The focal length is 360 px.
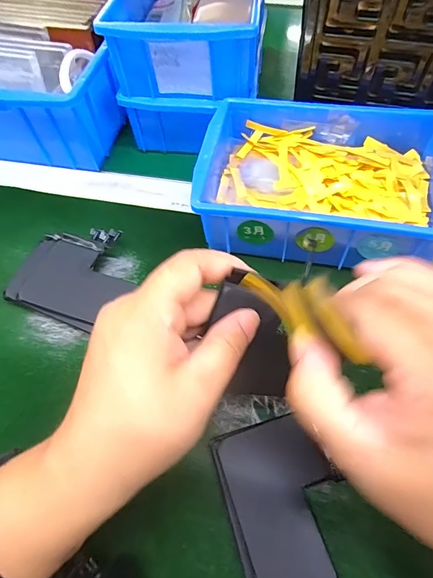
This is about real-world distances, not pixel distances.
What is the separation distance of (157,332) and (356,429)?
8.5 cm

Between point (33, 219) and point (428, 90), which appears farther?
point (33, 219)

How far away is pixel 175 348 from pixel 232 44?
0.266 metres

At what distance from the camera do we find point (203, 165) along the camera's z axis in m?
0.287

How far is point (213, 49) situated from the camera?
30.0cm

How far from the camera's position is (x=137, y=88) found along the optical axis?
338 millimetres

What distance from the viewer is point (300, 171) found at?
0.301 m

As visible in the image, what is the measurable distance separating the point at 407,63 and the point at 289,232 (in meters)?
0.162

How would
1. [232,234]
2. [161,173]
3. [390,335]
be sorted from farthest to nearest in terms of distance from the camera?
[161,173] > [232,234] > [390,335]

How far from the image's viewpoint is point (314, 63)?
0.976 ft

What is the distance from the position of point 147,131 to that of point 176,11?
0.124 metres

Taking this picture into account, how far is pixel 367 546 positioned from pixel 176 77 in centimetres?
37.8

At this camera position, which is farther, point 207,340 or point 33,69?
point 33,69

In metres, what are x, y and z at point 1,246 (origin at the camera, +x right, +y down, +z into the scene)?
(-0.198, -0.038, 0.337)

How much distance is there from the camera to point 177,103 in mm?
338

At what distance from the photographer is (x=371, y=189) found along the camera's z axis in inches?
11.64

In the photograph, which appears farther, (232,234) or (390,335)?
(232,234)

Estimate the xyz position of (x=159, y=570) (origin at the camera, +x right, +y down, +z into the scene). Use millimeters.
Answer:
(-32, 158, 197)

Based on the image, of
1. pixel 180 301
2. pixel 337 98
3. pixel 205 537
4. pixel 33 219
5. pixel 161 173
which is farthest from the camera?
pixel 161 173

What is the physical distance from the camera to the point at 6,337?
28.6cm

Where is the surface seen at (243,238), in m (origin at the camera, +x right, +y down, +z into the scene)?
(0.022, -0.041, 0.294)

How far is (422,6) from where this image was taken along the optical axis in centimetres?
24.5

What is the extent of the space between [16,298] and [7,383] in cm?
6.5
